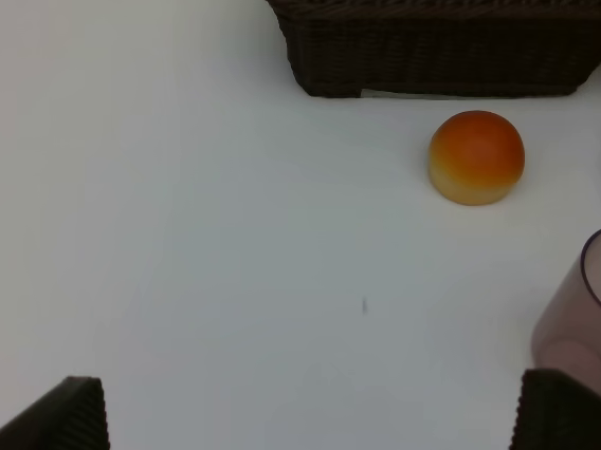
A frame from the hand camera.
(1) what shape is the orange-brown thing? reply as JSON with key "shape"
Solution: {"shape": "round"}
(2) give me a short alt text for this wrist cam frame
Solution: Tabletop with basket, round item and cup
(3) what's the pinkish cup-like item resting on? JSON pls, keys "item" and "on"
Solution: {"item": "pinkish cup-like item", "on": "white tabletop"}
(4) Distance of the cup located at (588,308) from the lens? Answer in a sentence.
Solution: I'd estimate 311 millimeters.
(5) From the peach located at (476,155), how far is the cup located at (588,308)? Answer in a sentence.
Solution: It's about 159 millimeters.
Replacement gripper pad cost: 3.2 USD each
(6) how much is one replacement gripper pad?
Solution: One replacement gripper pad costs 3.2 USD.
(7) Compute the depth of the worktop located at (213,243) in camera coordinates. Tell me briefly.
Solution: 442 millimeters or so.
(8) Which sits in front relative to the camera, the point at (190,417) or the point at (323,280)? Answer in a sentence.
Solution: That would be the point at (190,417).
